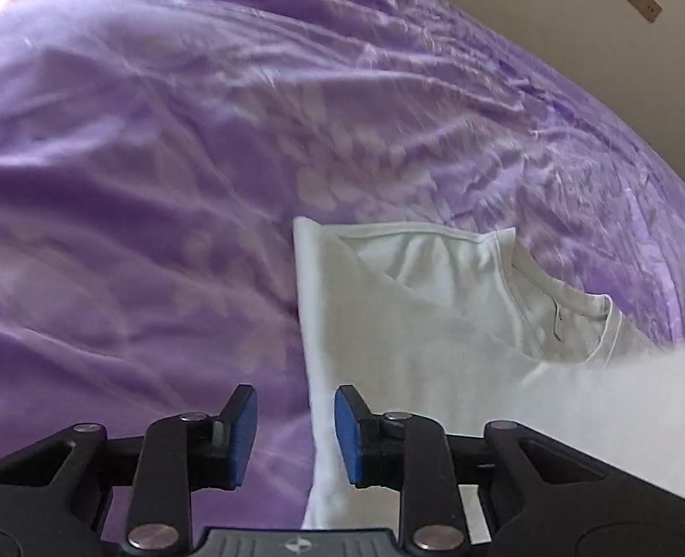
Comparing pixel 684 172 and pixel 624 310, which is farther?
pixel 684 172

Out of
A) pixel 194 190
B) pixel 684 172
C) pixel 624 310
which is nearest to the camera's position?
pixel 194 190

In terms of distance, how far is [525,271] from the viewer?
0.410 meters

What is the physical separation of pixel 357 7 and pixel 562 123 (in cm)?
51.2

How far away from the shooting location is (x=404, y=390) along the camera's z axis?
0.885 ft

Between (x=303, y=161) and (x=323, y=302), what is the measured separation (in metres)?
0.119

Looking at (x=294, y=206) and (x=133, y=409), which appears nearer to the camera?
(x=133, y=409)

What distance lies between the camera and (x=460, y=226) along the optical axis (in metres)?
0.407

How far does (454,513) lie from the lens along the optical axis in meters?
0.067

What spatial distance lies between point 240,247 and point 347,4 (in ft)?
1.336

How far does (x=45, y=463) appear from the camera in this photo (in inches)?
2.95

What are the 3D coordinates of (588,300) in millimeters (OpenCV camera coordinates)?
(256, 23, 455)

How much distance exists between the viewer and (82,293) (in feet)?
0.643

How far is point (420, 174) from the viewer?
0.415 meters

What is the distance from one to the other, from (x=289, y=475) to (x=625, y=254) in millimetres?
565

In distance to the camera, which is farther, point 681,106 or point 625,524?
point 681,106

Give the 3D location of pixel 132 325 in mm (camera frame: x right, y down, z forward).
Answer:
(-96, 22, 207)

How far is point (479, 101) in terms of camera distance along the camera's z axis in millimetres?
604

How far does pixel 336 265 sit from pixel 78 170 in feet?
0.529

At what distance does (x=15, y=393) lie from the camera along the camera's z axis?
0.149m

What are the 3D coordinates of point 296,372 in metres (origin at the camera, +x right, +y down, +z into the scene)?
(-0.024, 0.050, 0.255)

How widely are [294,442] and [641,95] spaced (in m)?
2.119

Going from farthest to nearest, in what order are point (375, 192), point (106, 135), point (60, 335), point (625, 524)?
1. point (375, 192)
2. point (106, 135)
3. point (60, 335)
4. point (625, 524)
